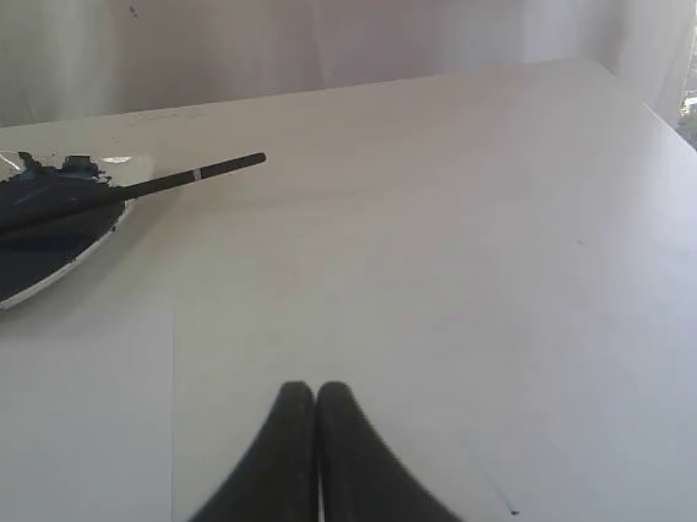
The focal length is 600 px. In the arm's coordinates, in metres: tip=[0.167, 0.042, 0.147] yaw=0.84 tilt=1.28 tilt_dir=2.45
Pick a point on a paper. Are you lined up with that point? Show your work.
Paper: pixel (36, 452)
Where the gripper would land if lowered vertically: below the picture
Gap right in the picture ≈ -0.159 m
Gap up in the picture ≈ 0.122 m
Picture right, in the arm's axes = (cos(yaw), sin(yaw)) = (cos(0.84), sin(0.84)) = (0.667, 0.745)
Picture up, in the arm's axes = (-sin(yaw), cos(yaw)) = (-0.745, 0.667)
Move = gap right * picture right + gap up * picture up = -0.159 * (0.667, 0.745) + 0.122 * (-0.745, 0.667) = (-0.197, -0.037) m
Target = tip + move = (0.167, 0.042) + (-0.197, -0.037) = (-0.030, 0.005) m
Length of the move = sqrt((-0.197)^2 + (-0.037)^2) = 0.200 m
Lined up (within 0.02 m)? 0.200 >= 0.02, so no
